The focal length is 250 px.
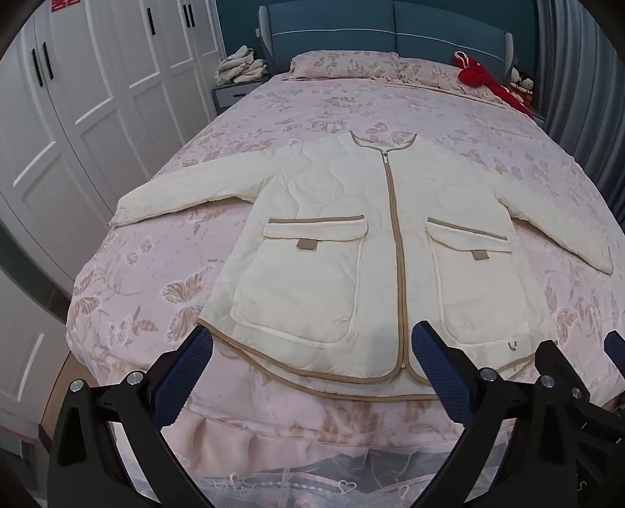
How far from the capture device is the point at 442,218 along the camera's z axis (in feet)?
1.228

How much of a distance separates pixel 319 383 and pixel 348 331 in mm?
70

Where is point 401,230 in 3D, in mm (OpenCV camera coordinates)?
(139, -37, 368)

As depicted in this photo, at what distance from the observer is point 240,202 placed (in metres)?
0.477

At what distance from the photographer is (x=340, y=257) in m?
0.337

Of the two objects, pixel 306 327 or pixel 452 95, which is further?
pixel 452 95

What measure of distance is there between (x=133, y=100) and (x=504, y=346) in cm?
166.4

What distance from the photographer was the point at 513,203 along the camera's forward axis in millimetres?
372

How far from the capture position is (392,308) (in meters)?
0.286

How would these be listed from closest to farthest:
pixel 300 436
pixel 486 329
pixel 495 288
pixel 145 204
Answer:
pixel 300 436
pixel 486 329
pixel 495 288
pixel 145 204

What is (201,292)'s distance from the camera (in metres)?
0.341

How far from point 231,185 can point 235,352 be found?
0.321 m

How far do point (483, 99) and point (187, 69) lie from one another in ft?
6.450

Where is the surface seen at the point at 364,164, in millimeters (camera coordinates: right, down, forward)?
(112, -192, 496)

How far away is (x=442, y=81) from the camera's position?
103.7 cm

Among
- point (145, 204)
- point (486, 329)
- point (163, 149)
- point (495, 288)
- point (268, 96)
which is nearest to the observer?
point (486, 329)

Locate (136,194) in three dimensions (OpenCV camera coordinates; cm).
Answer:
(-45.9, -15.6, 50.7)

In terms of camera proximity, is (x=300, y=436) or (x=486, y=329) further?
(x=486, y=329)

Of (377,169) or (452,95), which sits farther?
(452,95)

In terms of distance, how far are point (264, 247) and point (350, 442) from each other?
0.952 feet

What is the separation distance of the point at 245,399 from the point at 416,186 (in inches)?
18.00

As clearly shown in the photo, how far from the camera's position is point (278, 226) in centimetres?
38.8

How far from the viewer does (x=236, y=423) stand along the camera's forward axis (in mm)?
226
